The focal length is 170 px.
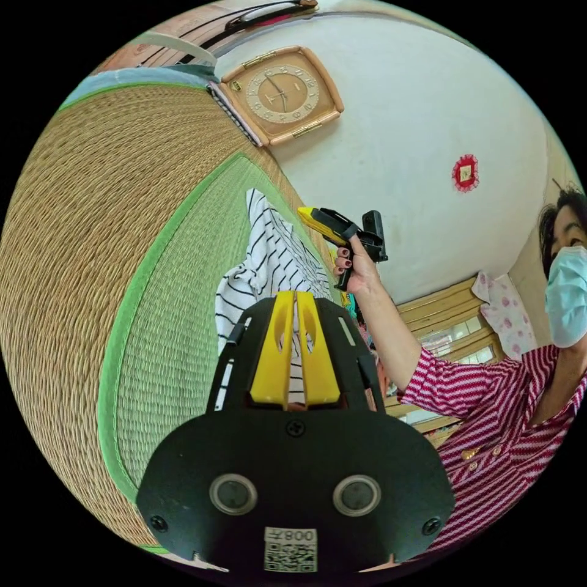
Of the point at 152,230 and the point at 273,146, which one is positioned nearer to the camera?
the point at 152,230

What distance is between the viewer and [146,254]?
0.118 meters

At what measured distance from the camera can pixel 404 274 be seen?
1443mm

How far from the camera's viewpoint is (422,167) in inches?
24.27

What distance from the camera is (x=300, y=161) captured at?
25.48 inches

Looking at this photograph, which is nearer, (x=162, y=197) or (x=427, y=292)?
(x=162, y=197)

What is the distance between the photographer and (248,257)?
252mm

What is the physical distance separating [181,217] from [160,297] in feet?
0.340

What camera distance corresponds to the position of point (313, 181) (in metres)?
0.744

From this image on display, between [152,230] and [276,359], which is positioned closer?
[276,359]

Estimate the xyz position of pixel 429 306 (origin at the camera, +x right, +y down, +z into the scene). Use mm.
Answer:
(1594, 95, 1688)

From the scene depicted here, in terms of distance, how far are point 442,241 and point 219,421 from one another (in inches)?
66.86

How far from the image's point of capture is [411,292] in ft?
5.685

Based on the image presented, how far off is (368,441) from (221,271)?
0.723ft

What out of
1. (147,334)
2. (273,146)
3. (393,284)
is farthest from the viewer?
(393,284)

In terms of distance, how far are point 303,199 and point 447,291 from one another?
203.2 centimetres

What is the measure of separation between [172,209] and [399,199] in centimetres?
111.8

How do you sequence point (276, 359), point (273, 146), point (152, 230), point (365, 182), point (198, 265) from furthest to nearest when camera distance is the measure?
point (365, 182) → point (273, 146) → point (198, 265) → point (152, 230) → point (276, 359)

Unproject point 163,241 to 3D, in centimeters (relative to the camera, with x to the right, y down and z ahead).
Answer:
(-13.4, -5.8, 13.7)

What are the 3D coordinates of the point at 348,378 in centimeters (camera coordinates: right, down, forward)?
(2.3, 3.4, 6.8)

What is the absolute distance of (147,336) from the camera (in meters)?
0.105

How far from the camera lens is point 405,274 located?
1.452 meters

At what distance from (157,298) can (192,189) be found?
17.1cm
